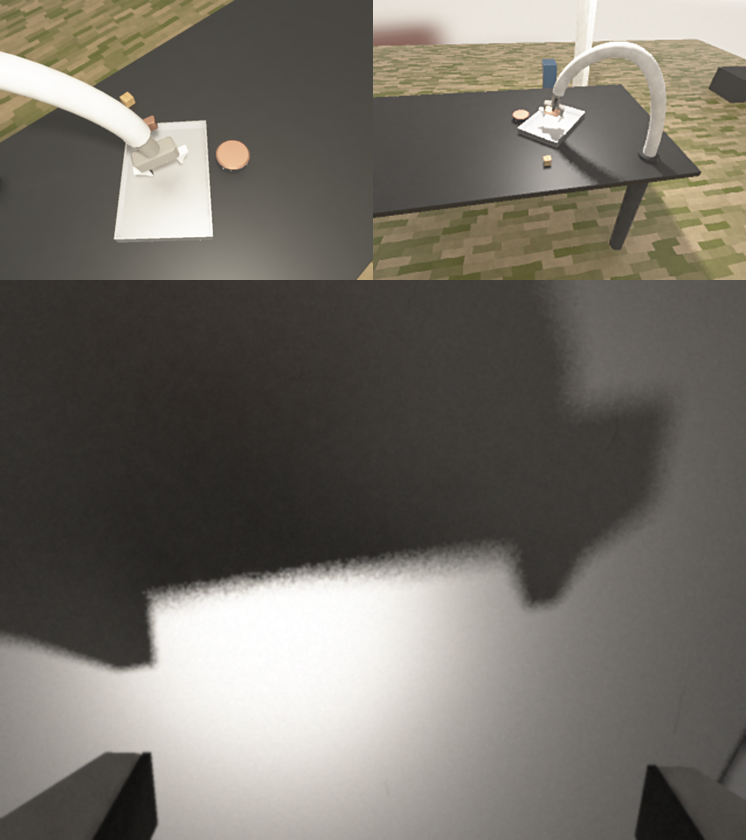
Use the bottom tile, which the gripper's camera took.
is the tray seen at x=374, y=550 behind the surface at x=473, y=781 depth-wise

no

Tell me the distance from the viewpoint to the surface at x=630, y=637. Use m.

0.143 m

Do you think the surface at x=694, y=705 or the surface at x=108, y=574 is closer to the camera?

the surface at x=108, y=574

depth check: the surface at x=300, y=383 vs the surface at x=251, y=805, which is farther

the surface at x=251, y=805

If you measured straight from the tray seen at x=374, y=550 to the surface at x=473, y=781 with a ruler, what would you get in m?

0.061 m

How much distance separates the camera from the surface at x=540, y=320 in m?

0.114 m

